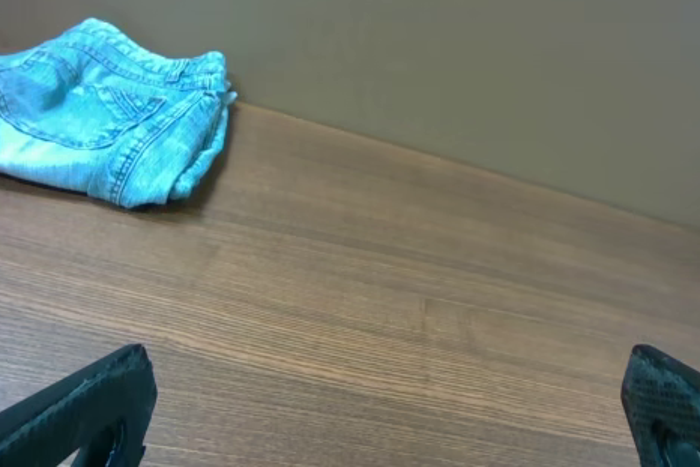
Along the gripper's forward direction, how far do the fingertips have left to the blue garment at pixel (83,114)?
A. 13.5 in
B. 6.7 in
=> A. 13.5 in
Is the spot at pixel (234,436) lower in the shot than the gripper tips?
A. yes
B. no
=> A. yes
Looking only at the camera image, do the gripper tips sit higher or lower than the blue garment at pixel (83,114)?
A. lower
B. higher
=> A. lower
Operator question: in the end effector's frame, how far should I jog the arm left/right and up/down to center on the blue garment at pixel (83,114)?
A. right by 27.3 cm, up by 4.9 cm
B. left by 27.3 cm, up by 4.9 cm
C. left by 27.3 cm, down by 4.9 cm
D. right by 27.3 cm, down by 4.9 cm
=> C. left by 27.3 cm, down by 4.9 cm
